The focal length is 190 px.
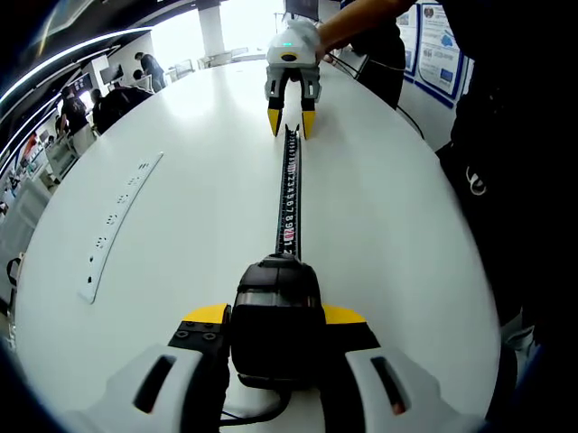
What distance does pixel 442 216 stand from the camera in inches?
7.90

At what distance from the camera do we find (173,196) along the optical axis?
23.1 cm

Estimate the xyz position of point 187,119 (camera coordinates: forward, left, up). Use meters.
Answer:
(0.401, 0.245, 0.254)

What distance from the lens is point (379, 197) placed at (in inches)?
8.74

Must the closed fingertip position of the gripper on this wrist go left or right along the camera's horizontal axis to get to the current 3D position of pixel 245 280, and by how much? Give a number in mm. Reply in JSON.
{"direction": "left", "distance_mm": 21}

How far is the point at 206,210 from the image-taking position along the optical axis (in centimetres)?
21.4

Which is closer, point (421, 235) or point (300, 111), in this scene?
point (421, 235)

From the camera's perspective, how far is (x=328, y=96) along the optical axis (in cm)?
46.7

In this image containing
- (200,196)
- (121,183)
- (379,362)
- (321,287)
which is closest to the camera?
(379,362)

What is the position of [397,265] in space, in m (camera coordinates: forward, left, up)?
(0.166, -0.120, -0.050)

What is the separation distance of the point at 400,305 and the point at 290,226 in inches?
5.45

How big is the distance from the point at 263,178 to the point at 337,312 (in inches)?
7.59

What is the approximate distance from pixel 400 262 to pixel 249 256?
15.7cm

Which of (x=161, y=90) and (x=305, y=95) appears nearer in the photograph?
(x=305, y=95)

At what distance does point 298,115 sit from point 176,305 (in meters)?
0.399

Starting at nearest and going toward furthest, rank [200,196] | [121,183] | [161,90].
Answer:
1. [200,196]
2. [121,183]
3. [161,90]

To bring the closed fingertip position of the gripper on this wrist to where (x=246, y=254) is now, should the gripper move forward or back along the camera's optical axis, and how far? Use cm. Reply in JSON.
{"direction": "forward", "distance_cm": 6.4}

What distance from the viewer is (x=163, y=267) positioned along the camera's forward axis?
6.66 inches

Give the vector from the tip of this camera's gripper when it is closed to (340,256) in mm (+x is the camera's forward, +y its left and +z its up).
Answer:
(61, -53, 20)

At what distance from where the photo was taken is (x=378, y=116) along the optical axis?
0.390 m

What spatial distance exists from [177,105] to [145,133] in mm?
206

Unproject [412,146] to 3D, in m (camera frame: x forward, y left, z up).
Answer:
(0.309, -0.273, 0.148)

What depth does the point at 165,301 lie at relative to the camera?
0.483 feet

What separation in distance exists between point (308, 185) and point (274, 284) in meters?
0.174

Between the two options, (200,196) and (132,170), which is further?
(132,170)

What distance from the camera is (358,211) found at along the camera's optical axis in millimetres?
209

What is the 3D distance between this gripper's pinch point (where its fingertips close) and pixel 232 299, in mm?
62
